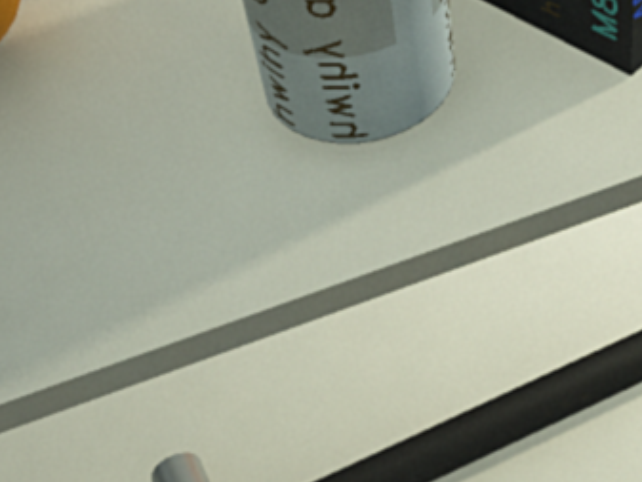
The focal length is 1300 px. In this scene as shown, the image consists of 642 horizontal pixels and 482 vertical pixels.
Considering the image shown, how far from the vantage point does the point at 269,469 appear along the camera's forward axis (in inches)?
27.03

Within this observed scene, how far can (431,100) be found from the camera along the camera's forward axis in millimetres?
423

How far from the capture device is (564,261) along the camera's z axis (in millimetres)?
747

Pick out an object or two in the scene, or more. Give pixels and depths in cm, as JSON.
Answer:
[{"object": "hammer", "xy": [401, 471], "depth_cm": 64.7}]

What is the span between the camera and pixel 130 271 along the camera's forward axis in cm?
40.7

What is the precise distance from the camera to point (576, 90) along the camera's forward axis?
43.1cm
